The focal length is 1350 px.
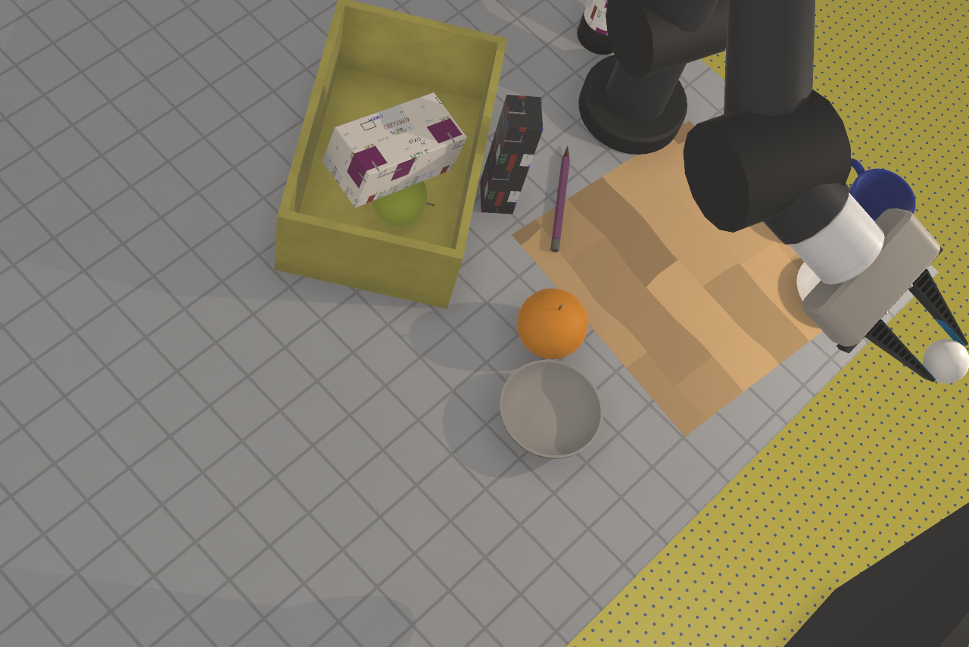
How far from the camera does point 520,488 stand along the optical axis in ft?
4.789

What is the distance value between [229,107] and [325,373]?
36.1 centimetres

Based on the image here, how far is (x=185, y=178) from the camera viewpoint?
1.556 m

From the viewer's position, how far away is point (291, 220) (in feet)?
4.658

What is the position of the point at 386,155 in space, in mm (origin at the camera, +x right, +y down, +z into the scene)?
(-105, -180, 1449)

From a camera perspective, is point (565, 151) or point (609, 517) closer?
point (609, 517)

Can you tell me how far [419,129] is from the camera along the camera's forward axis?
1483 mm

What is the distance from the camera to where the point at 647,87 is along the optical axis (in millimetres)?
1592

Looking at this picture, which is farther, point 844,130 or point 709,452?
point 709,452

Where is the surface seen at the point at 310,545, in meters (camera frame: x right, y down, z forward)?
(-0.179, 0.228, 1.395)

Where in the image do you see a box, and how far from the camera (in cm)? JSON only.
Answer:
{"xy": [511, 153], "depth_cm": 148.7}

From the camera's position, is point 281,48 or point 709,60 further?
point 709,60

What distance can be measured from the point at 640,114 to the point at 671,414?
373 mm

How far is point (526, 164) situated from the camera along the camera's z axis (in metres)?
1.508

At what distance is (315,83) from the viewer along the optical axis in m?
1.498

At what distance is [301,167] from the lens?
1.464 meters

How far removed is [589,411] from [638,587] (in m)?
0.895

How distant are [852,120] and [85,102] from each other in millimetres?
1760
